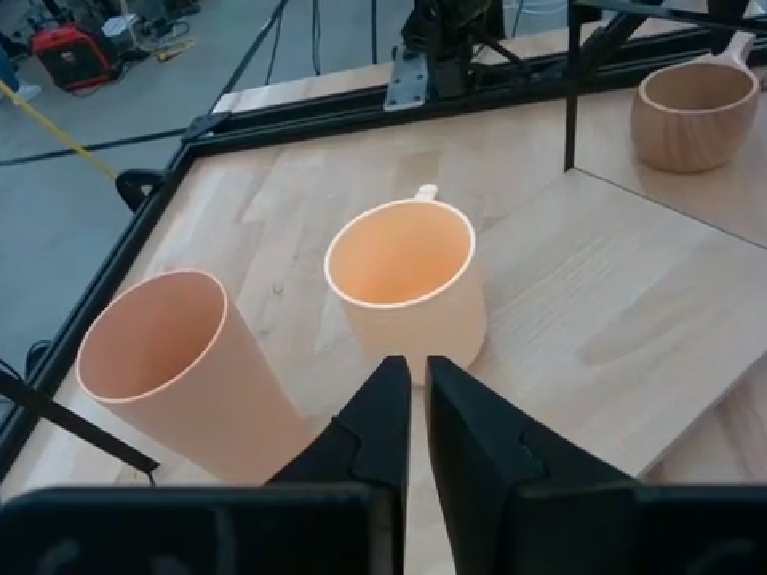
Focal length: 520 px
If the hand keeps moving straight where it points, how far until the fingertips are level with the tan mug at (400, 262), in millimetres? 228
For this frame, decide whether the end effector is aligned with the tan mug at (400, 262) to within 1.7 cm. no
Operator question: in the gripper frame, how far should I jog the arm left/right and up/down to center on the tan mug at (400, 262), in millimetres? 9 right and 42 down
